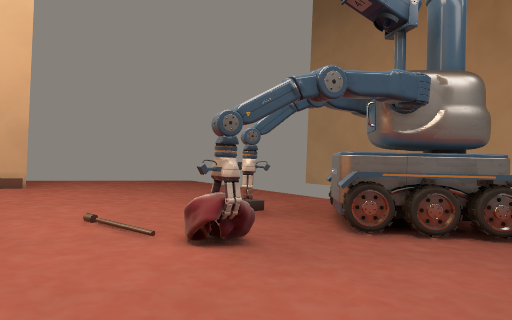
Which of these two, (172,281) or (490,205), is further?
(490,205)

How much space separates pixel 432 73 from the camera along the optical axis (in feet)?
4.126

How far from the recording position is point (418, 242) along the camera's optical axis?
3.550 feet

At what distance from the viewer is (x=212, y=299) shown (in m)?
0.575

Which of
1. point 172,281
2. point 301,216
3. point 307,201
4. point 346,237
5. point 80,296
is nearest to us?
point 80,296

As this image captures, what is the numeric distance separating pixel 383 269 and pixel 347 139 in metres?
2.988

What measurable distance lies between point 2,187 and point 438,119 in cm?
226.3

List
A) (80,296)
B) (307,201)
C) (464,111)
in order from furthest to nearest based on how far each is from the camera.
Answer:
(307,201) → (464,111) → (80,296)

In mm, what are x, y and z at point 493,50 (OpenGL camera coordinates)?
(1735, 800, -2697)

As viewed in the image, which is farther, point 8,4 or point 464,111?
point 8,4

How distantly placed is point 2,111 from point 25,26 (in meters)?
0.524

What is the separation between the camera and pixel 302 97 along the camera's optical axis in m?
1.007

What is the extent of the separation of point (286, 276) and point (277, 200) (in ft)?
4.591

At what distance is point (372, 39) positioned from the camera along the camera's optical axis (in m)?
3.487

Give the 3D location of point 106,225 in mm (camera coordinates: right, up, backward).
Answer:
(-463, -203, -1144)

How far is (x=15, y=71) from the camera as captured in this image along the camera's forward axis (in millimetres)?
2159

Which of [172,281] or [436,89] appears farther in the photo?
[436,89]

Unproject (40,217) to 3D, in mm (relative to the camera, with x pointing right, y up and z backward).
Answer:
(-722, -193, -1237)

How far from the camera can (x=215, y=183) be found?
978mm

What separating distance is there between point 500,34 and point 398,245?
2.421 meters

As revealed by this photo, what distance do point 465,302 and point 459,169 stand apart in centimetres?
72.9

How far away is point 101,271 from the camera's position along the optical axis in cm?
69.1

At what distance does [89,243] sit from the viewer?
0.904 metres
